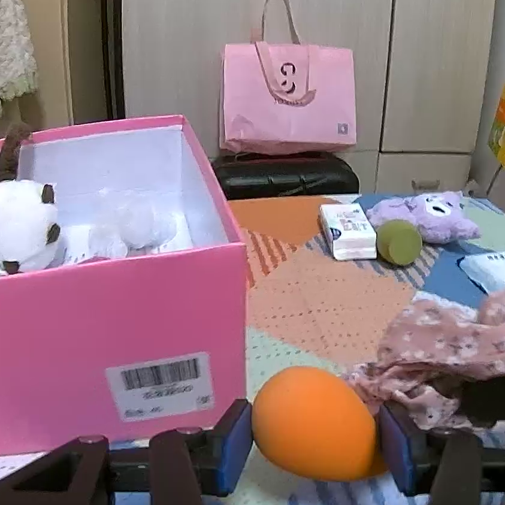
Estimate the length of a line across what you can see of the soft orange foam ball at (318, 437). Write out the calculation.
True size ≈ 3.8 cm
Edge pixels: (318, 368), (318, 480)
Size in the image = 480 - 368 = 112 px
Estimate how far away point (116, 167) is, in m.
0.391
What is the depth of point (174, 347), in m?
0.193
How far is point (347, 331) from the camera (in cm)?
31.6
